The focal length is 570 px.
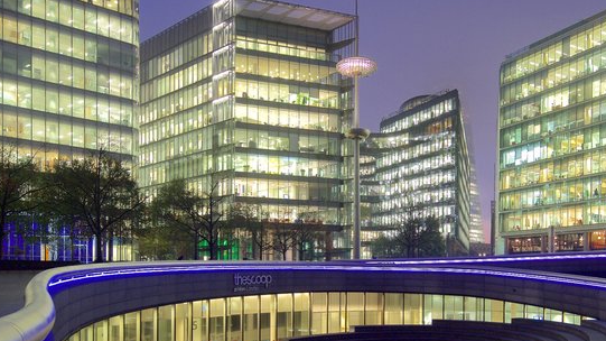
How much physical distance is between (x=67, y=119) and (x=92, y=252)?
16.0 m

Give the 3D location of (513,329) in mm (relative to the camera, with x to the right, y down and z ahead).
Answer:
(9796, 7373, 25149)

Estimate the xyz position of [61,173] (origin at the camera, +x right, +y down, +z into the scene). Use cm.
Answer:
(-1892, 42, 4867)

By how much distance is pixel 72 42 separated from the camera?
74108 mm

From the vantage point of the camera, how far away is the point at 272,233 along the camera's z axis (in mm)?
79767

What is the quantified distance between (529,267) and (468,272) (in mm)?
11911

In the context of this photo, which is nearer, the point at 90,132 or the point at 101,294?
the point at 101,294

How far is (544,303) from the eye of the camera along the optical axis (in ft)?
87.9

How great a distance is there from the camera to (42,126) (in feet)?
229

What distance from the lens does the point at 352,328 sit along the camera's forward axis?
3596 cm

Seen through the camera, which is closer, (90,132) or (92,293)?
(92,293)

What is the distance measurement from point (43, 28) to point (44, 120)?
1065cm

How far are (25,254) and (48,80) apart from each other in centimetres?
1995

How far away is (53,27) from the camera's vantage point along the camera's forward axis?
238 feet

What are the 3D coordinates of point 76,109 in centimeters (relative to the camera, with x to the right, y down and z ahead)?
(-2639, -696, 7308)

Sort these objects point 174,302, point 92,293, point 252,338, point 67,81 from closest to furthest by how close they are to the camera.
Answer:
point 92,293
point 174,302
point 252,338
point 67,81

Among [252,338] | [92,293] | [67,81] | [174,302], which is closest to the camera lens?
[92,293]

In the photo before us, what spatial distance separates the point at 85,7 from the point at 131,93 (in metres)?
11.2

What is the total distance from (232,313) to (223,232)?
4283cm

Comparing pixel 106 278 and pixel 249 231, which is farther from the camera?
pixel 249 231

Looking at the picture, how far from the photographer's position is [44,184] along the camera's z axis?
4894 cm

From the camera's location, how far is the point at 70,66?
2886 inches

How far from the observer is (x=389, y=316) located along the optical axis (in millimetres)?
36345
